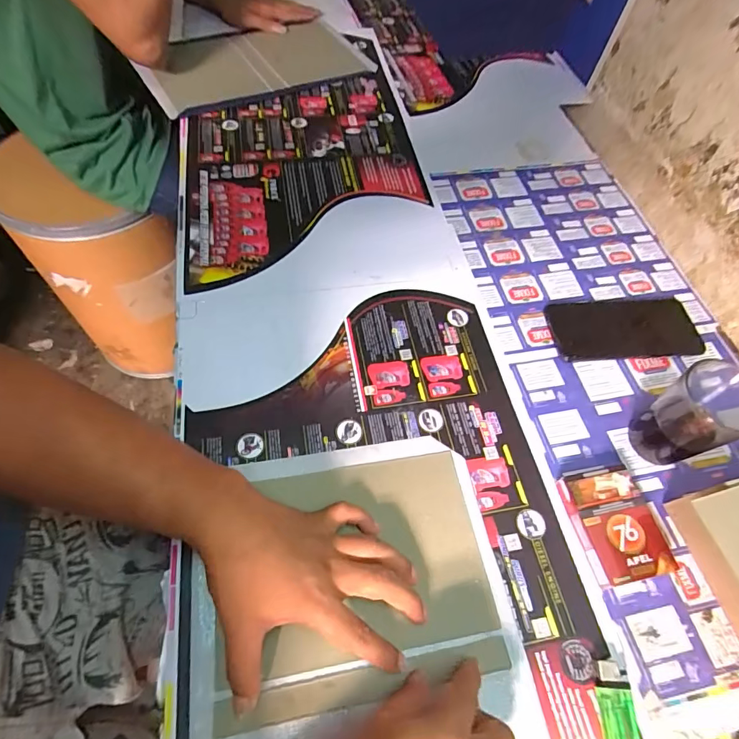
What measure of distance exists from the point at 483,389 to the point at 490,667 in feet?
0.776

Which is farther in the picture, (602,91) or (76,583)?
(602,91)

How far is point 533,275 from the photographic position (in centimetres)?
53.0

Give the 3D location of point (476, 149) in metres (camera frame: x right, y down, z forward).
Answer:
(0.175, -0.358, 0.717)

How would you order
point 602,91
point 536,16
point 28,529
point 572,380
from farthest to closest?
point 536,16 > point 602,91 > point 572,380 > point 28,529

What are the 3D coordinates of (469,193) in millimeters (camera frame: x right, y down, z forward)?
(137, -241, 602)

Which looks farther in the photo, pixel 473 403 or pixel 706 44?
pixel 706 44

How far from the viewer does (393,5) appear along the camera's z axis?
2.860 feet

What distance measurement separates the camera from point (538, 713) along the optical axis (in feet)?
1.026

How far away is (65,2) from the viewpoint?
0.602 meters

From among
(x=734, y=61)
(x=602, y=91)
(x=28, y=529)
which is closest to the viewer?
(x=28, y=529)

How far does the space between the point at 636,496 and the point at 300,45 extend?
0.910 meters

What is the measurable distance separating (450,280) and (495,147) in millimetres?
346

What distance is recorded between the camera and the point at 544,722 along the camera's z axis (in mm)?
311

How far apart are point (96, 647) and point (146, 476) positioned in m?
0.198

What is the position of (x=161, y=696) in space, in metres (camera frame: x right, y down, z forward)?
(-0.140, 0.221, 0.297)

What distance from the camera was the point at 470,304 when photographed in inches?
19.79

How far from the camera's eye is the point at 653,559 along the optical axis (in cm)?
35.2

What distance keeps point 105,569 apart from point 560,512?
0.394 metres

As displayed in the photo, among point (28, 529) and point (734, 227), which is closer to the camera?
point (28, 529)

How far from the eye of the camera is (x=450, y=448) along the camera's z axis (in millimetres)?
411

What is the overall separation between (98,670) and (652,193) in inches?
34.76

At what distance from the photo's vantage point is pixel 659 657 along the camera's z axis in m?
0.336
